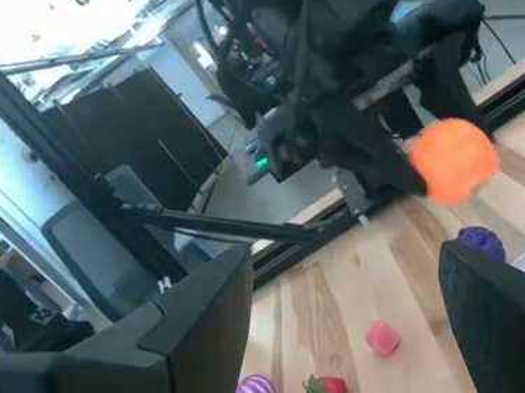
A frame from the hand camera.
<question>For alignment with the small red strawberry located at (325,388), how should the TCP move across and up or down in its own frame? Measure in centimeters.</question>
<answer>right: 1 centimeter, down: 28 centimeters</answer>
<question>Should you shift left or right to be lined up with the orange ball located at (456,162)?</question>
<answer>right</answer>
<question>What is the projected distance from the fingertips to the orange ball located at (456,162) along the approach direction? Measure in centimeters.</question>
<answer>16 centimeters</answer>
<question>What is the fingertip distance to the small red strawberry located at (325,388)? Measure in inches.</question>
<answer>15 inches</answer>
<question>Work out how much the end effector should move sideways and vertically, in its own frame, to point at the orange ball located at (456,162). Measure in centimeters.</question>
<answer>right: 8 centimeters, down: 3 centimeters</answer>
